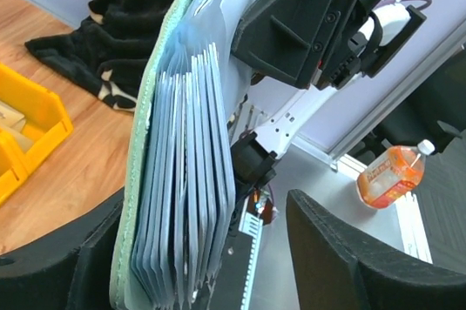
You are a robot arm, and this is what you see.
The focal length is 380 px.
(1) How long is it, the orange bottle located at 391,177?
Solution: ~0.208 metres
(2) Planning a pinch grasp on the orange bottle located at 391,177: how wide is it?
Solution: ~0.105 metres
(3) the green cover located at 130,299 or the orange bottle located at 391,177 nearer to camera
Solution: the green cover
